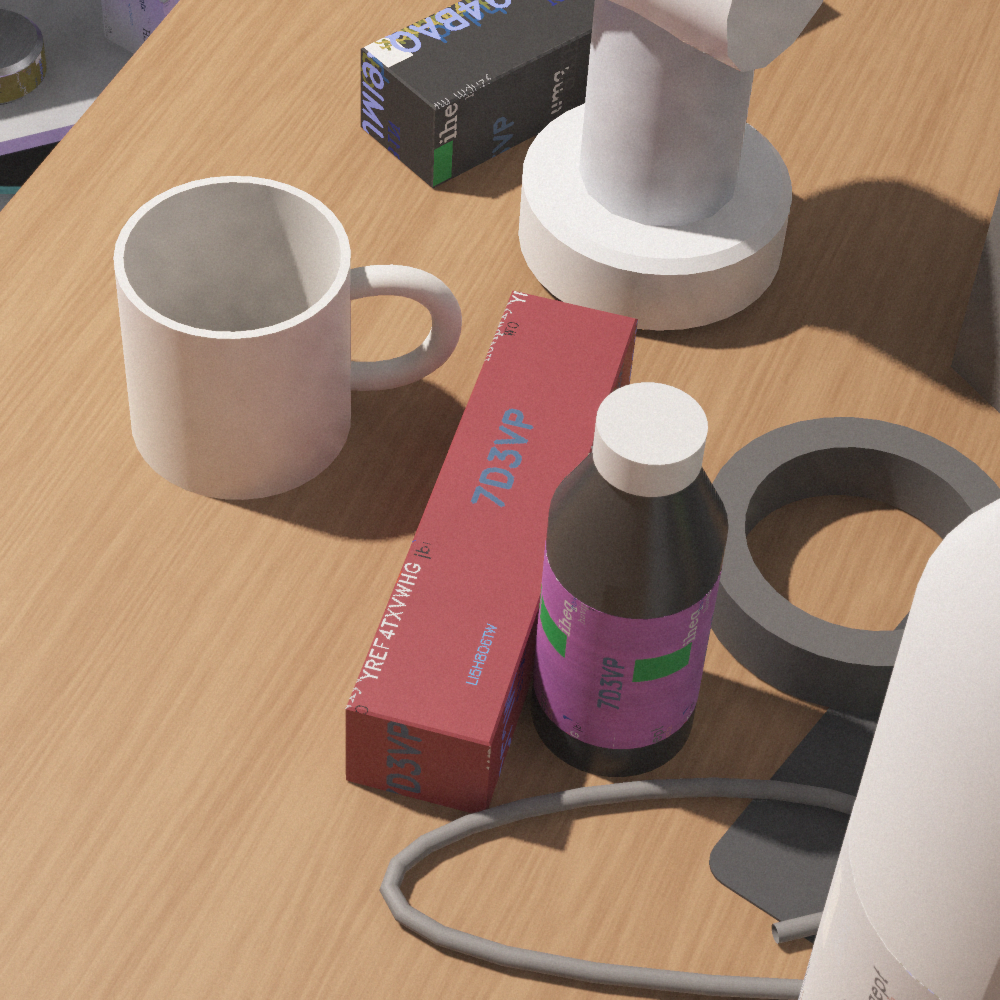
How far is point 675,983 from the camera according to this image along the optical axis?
2.181 ft

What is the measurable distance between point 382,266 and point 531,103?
0.160 metres

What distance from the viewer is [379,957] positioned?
67.3cm

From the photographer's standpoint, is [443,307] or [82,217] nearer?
[443,307]

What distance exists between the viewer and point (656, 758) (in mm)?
715

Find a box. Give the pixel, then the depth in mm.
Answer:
[483,561], 720 mm

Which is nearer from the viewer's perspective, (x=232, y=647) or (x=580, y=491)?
(x=580, y=491)

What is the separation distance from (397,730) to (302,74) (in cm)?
34.0

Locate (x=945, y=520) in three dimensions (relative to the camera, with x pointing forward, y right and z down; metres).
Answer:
(0.777, 0.146, 0.007)

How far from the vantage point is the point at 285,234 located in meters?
0.784

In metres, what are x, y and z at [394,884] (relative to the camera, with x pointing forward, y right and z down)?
(0.681, -0.030, 0.111)

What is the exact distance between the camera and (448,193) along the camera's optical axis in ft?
2.902

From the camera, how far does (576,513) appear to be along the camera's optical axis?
2.133 ft

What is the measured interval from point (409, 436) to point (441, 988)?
0.690 feet

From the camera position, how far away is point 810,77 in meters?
0.939

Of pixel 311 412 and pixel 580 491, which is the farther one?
pixel 311 412

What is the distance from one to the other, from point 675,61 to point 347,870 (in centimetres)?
28.3

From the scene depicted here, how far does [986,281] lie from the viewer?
800 millimetres
